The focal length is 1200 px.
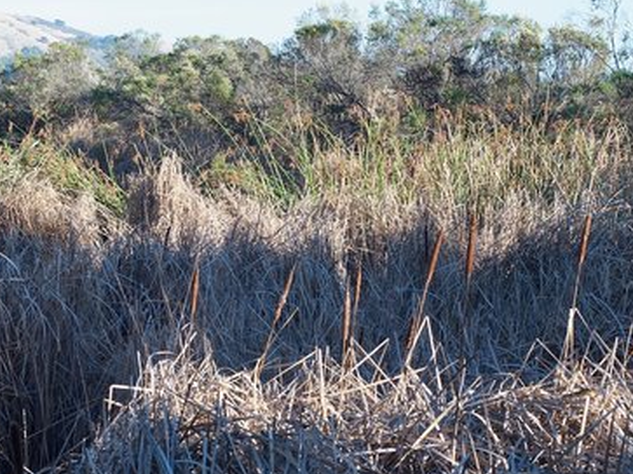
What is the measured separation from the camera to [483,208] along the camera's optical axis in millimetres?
6757

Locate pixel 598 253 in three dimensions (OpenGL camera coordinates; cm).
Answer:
(137, -8, -596)

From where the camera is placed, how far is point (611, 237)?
20.3 ft

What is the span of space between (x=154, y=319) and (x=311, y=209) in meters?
1.92

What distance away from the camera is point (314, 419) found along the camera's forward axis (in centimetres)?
314

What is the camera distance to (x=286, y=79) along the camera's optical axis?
12897 mm

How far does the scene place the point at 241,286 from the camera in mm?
5373

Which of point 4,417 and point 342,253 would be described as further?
point 342,253

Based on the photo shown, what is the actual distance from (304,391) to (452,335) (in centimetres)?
144

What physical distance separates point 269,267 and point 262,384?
1568 mm

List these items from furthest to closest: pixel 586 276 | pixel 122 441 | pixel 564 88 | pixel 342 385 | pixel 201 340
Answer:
pixel 564 88 → pixel 586 276 → pixel 201 340 → pixel 342 385 → pixel 122 441

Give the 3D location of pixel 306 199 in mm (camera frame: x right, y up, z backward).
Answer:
(-64, 220, -7049)

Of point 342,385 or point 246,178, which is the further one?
point 246,178

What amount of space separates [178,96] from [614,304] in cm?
861

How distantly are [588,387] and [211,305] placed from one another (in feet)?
7.11

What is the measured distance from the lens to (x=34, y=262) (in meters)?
5.66

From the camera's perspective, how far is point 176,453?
2.90m

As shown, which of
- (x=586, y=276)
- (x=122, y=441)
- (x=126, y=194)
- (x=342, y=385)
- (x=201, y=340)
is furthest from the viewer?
(x=126, y=194)

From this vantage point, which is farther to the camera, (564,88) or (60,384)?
(564,88)

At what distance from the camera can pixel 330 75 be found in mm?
12524

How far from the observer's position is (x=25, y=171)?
8801mm

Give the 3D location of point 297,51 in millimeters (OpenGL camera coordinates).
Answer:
(-218, 2075, -13444)

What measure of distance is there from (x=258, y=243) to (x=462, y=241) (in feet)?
3.28
